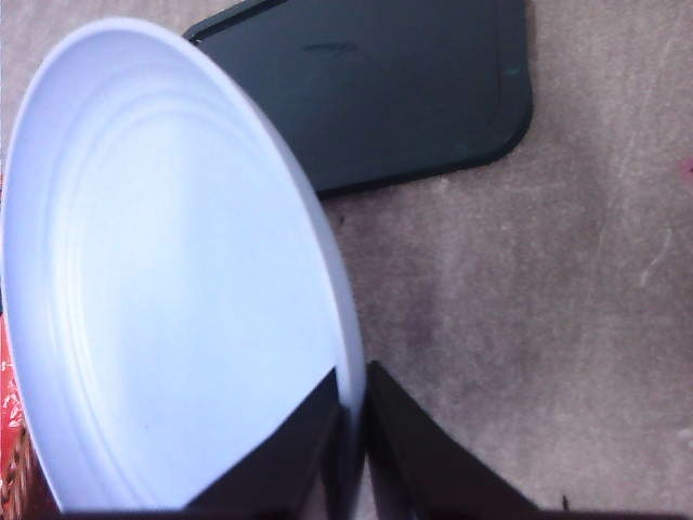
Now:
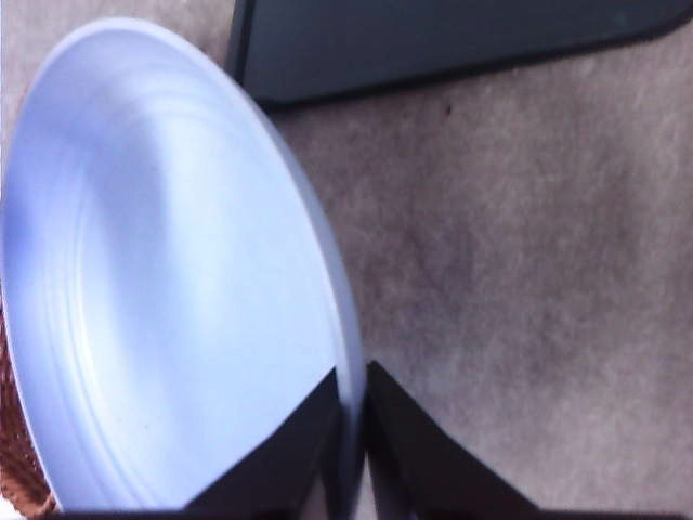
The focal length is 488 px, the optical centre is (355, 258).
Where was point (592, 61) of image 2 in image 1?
[447, 180]
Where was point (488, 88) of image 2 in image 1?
[371, 202]
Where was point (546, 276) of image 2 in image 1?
[426, 363]
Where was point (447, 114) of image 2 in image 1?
[341, 224]
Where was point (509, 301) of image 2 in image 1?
hidden
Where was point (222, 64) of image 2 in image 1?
hidden
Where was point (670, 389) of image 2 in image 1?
[530, 459]
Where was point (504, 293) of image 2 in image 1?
hidden
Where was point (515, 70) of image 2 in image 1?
[391, 188]
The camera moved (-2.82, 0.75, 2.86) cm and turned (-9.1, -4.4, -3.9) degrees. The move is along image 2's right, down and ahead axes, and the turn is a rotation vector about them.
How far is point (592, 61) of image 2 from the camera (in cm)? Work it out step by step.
In image 1: (447, 180)
Lens distortion: small
Without the rotation = (447, 180) rotated by (9.1, 4.4, 3.9) degrees = (499, 104)
Parallax in x = 499 − 592 = -93 px
Pixels from centre = 499 − 355 = 144 px
Depth = (focal length × move right − pixels from centre × move ahead) / parallax = (488 × (-2.82) − 144 × 2.86) / (-93) = (-1376.16 − 411.84) / (-93) = -1788 / (-93) = 19.2 cm
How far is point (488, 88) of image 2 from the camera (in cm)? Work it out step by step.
In image 1: (371, 202)
Lens distortion: small
Without the rotation = (371, 202) rotated by (9.1, 4.4, 3.9) degrees = (416, 123)
Parallax in x = 416 − 488 = -72 px
Pixels from centre = 416 − 355 = 61 px
Depth = (focal length × move right − pixels from centre × move ahead) / parallax = (488 × (-2.82) − 61 × 2.86) / (-72) = (-1376.16 − 174.46) / (-72) = -1550.62 / (-72) = 21.5 cm
